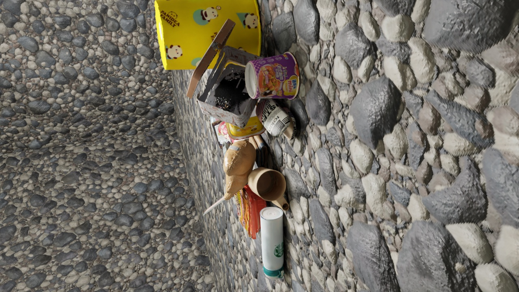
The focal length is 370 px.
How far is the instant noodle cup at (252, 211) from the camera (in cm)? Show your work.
Edge pixels: (247, 185), (254, 239)
True size ≈ 18.1 cm
Apparent size = √((254 - 247)² + (239 - 185)²) = 54 px
Depth = focal length × true size / apparent size = 370 × 18.1 / 54 = 124.0 cm
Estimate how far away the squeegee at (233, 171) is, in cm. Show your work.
Edge pixels: (247, 139), (203, 215)
True size ≈ 30.0 cm
Apparent size = √((247 - 203)² + (215 - 139)²) = 88 px
Depth = focal length × true size / apparent size = 370 × 30.0 / 88 = 126.1 cm
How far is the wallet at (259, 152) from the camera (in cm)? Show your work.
Edge pixels: (255, 135), (265, 167)
True size ≈ 10.2 cm
Apparent size = √((265 - 255)² + (167 - 135)²) = 34 px
Depth = focal length × true size / apparent size = 370 × 10.2 / 34 = 111.0 cm
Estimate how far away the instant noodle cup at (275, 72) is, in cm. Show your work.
Edge pixels: (244, 75), (299, 75)
True size ≈ 12.5 cm
Apparent size = 299 - 244 = 55 px
Depth = focal length × true size / apparent size = 370 × 12.5 / 55 = 84.1 cm
